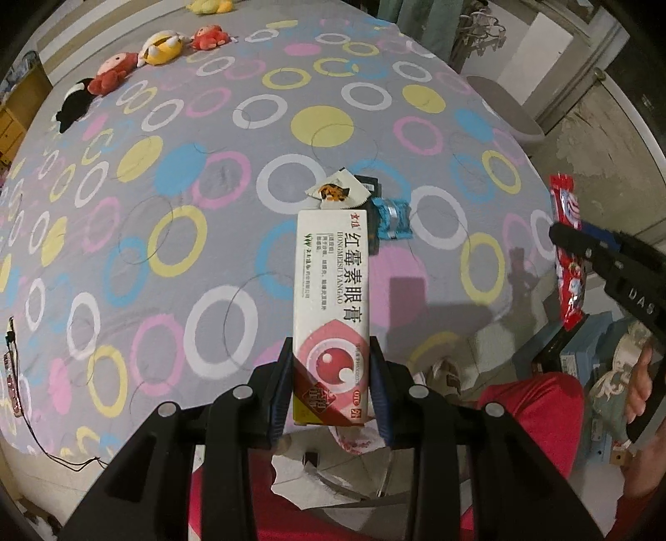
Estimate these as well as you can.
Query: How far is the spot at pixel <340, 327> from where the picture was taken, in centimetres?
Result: 10.8 cm.
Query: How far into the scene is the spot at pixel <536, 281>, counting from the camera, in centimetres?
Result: 35.9 cm.
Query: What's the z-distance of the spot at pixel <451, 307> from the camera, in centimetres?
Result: 32.6 cm.
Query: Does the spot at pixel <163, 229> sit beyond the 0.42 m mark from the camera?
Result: No.
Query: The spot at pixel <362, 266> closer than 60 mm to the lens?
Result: No.
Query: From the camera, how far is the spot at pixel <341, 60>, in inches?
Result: 18.1 in.
